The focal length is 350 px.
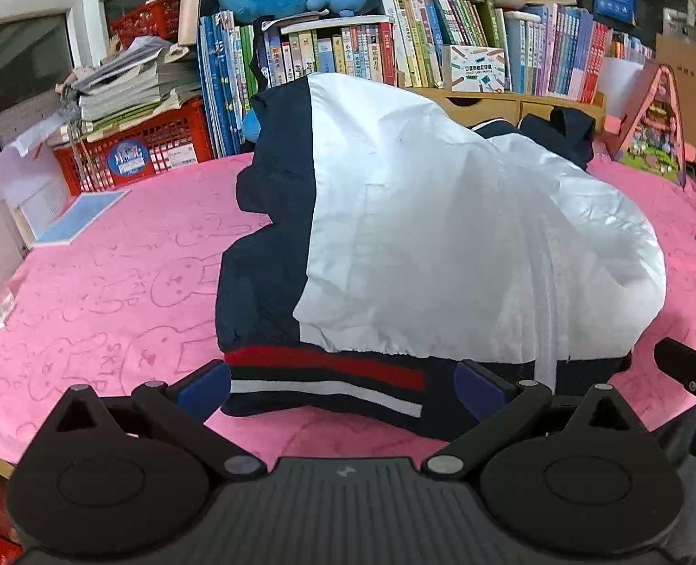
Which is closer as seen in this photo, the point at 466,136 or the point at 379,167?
the point at 466,136

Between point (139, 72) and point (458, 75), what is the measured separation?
1.842ft

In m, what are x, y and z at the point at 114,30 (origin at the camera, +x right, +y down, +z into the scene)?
(-0.446, -0.484, 0.409)

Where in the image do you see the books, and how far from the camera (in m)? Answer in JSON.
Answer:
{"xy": [386, 54], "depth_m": 0.506}

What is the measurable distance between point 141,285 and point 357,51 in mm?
523

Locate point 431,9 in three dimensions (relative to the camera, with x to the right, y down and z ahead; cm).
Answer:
(15.9, -51.8, 49.0)

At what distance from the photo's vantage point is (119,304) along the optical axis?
288 millimetres

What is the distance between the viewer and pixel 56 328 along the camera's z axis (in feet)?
0.870

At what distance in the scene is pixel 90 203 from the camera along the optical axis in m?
0.523

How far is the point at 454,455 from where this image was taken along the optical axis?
0.204 feet

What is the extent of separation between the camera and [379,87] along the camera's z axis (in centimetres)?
32.8

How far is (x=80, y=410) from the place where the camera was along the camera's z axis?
0.228ft

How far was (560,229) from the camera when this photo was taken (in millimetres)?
179

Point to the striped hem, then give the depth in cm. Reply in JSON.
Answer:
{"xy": [327, 382], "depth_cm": 18.9}

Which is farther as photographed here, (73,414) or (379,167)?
(379,167)

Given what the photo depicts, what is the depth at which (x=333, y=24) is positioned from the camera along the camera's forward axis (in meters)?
0.475

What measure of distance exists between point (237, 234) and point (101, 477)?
13.29 inches

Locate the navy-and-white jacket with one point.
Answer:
(439, 239)

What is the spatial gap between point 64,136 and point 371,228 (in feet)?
2.145
